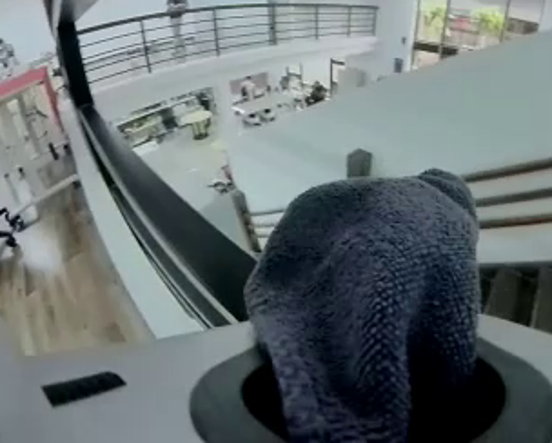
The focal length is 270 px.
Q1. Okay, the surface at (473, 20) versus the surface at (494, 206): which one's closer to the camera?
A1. surface at (494, 206)

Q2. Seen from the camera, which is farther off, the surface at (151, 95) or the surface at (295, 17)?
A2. surface at (295, 17)

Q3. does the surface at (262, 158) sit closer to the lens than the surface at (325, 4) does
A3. yes

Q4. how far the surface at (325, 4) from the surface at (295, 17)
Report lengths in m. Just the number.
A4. 0.79

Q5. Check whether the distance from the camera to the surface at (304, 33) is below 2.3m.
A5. no

